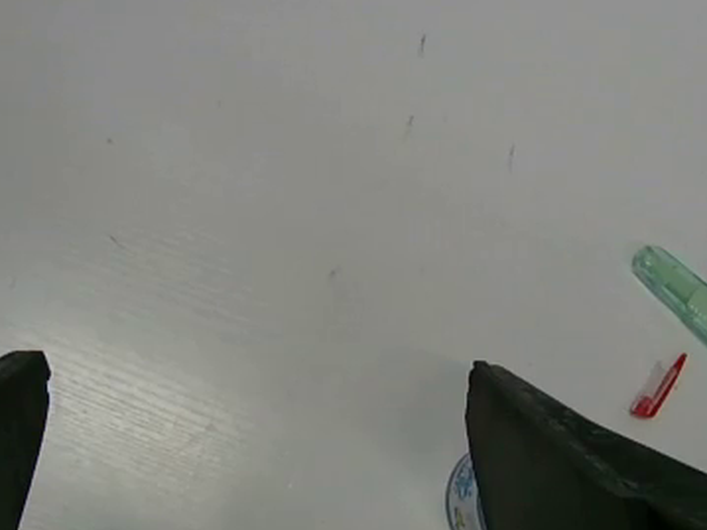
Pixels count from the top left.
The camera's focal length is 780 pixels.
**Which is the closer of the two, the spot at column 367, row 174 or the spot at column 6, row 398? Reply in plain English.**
It's the spot at column 6, row 398.

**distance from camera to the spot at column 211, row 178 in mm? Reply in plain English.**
419mm or so.

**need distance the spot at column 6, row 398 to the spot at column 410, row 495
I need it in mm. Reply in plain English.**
They're about 301mm apart.

